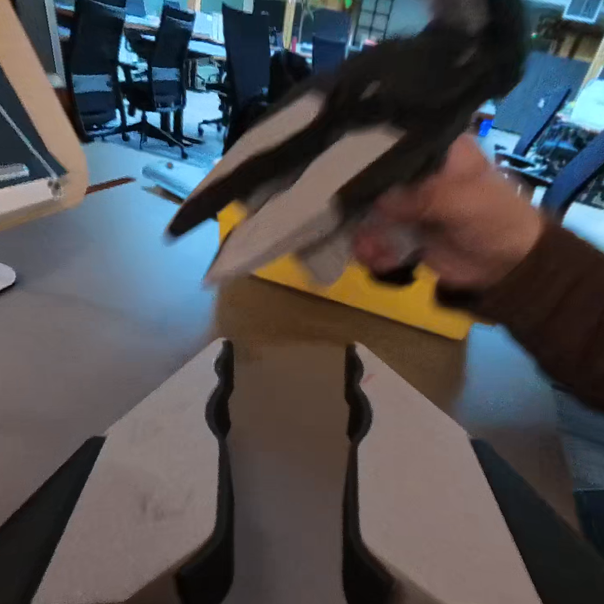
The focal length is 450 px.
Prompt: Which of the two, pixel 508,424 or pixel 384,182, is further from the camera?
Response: pixel 508,424

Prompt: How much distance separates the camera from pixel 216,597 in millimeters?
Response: 68

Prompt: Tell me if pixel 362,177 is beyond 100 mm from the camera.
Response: yes

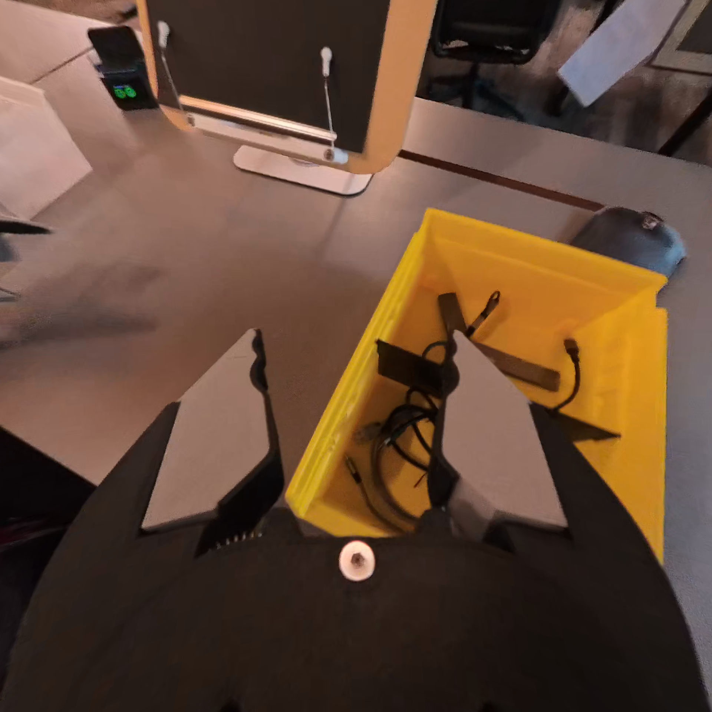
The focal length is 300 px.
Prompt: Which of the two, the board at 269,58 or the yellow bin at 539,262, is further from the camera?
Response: board

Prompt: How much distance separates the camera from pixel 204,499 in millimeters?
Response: 62

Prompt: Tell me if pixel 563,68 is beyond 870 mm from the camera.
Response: yes

